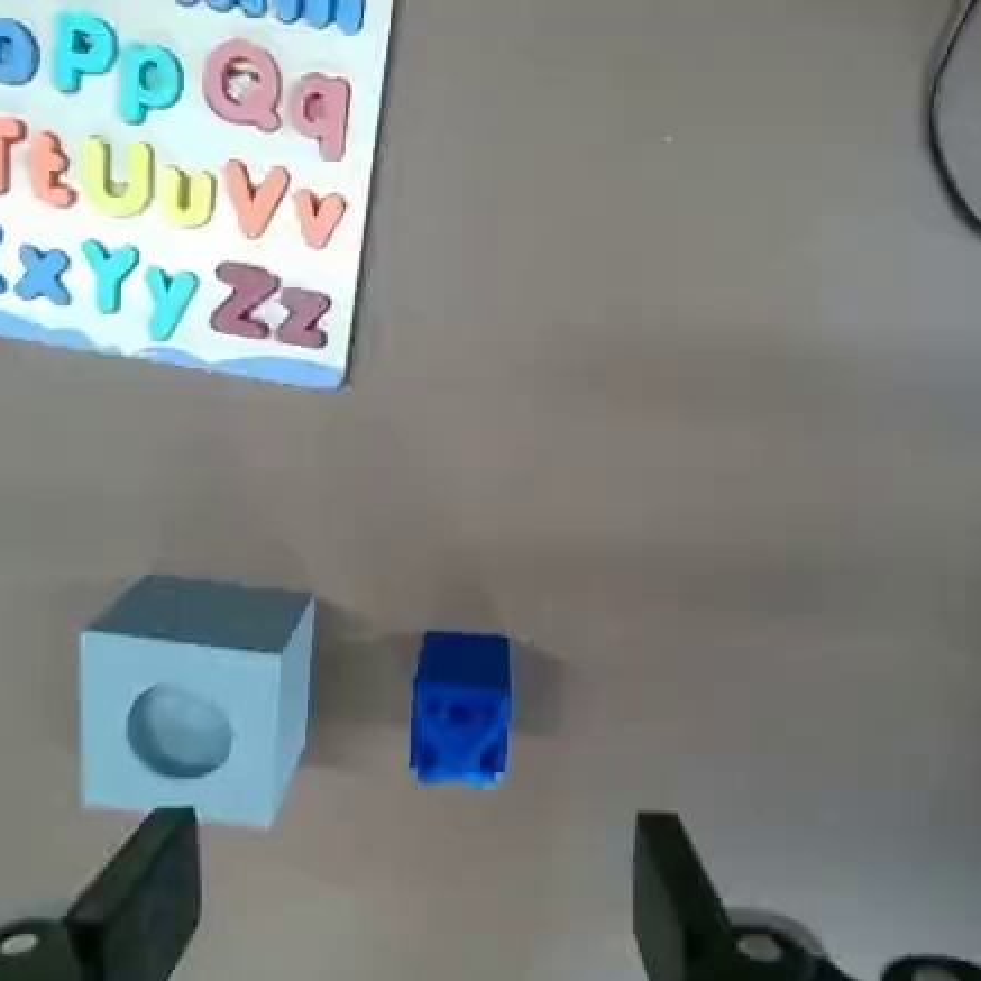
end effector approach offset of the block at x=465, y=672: 26.0 centimeters
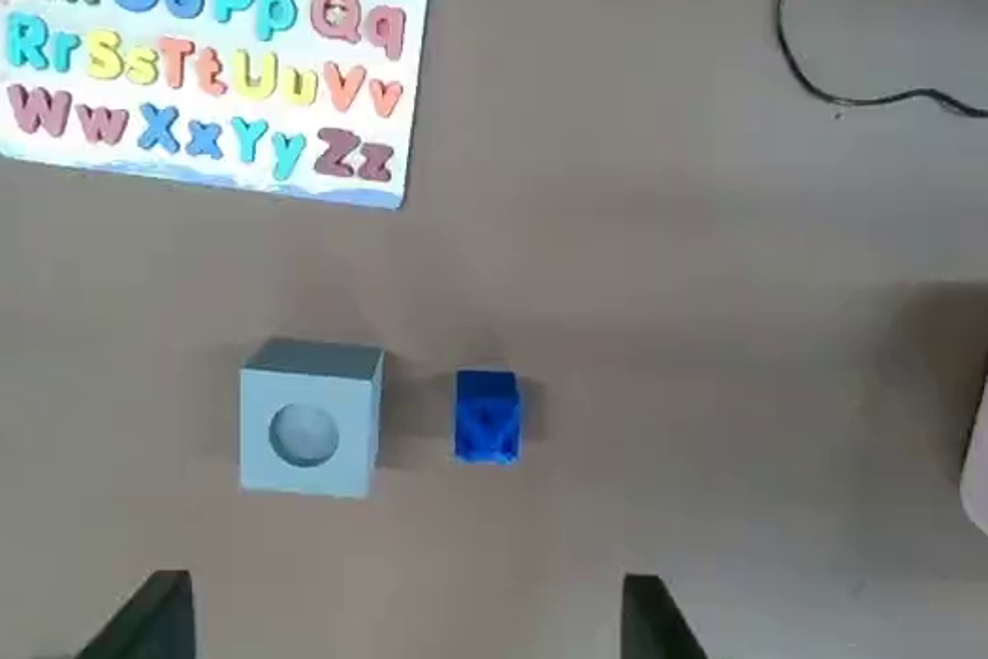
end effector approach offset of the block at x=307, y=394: 34.6 centimeters
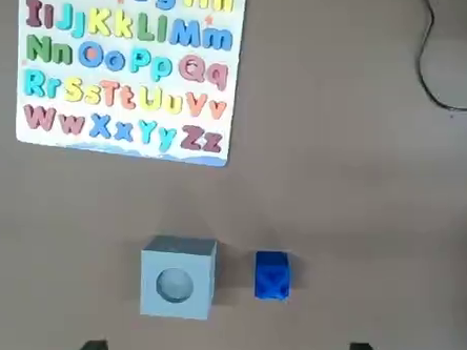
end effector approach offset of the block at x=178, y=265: 37.1 centimeters
